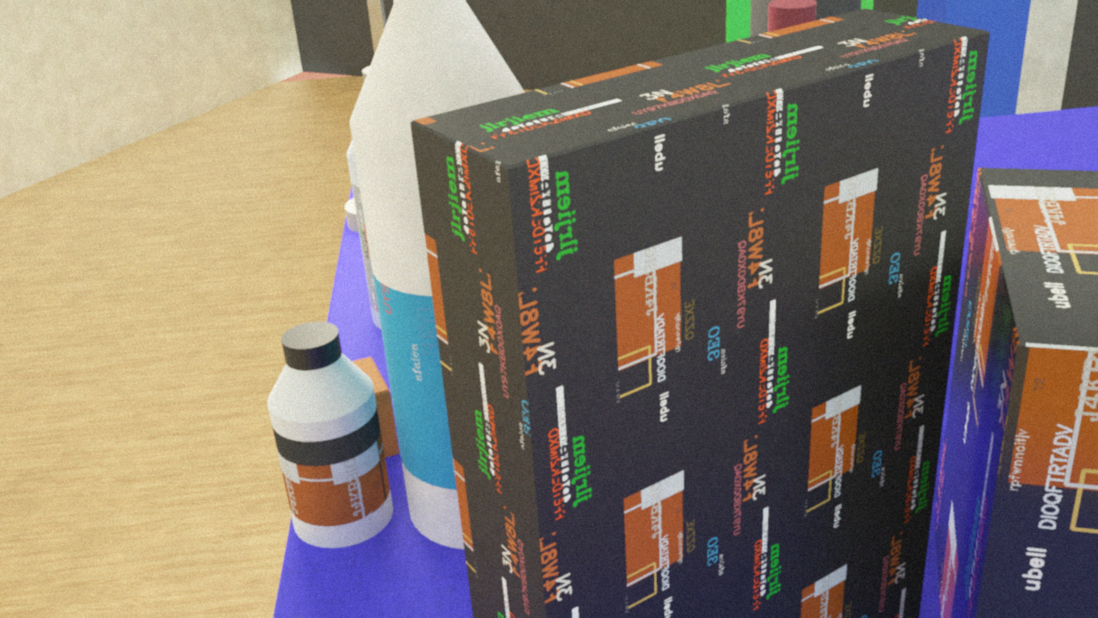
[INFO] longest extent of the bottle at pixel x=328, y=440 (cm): 12.7
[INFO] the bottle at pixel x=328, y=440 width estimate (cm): 5.5
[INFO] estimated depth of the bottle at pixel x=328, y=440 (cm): 56.9
